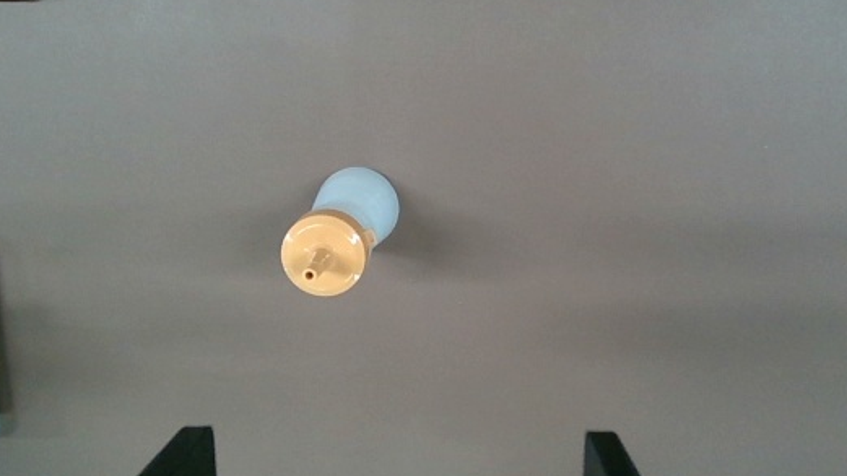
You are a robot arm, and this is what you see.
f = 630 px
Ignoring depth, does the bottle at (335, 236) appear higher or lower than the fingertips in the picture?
higher
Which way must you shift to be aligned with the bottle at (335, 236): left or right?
left
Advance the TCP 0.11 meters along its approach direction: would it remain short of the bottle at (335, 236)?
yes
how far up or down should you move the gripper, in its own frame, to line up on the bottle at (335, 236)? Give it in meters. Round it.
up 0.02 meters
